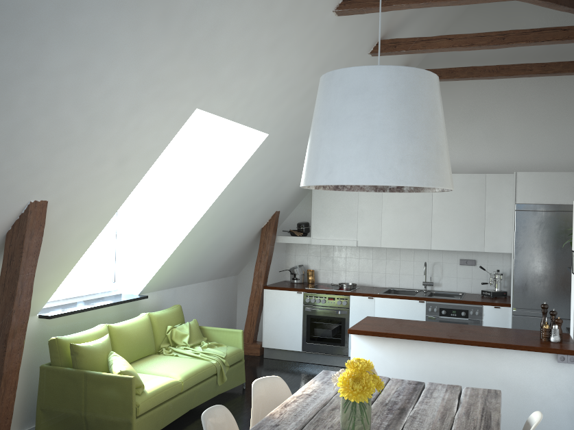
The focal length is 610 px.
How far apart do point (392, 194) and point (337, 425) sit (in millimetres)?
4683

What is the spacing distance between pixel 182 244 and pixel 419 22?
3.52 metres

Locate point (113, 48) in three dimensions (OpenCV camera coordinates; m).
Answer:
(-0.95, -0.92, 3.32)

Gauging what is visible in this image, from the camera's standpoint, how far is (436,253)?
7.66 metres

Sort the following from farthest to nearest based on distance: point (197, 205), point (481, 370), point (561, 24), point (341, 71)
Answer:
point (561, 24), point (197, 205), point (481, 370), point (341, 71)

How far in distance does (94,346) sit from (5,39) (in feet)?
9.00

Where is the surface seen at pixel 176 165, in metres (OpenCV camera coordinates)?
(-1.12, -0.50, 6.14)

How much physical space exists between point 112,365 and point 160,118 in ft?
6.41

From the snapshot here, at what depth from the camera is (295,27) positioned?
4.68 m

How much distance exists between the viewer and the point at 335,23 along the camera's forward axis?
16.9 feet

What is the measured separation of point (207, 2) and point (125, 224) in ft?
10.7

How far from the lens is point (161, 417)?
15.8 ft

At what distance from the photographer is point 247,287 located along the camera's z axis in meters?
8.55

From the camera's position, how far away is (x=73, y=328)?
5346mm

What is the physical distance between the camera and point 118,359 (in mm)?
4748

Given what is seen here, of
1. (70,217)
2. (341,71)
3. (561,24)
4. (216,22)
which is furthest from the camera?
(561,24)

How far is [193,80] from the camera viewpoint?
4.14 metres

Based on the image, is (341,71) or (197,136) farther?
(197,136)

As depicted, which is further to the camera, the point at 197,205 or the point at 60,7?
the point at 197,205

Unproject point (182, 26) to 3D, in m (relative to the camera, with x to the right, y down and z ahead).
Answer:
(-0.63, -1.13, 3.63)

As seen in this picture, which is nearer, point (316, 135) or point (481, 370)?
point (316, 135)

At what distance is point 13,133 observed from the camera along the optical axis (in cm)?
322

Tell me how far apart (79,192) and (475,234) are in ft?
15.3
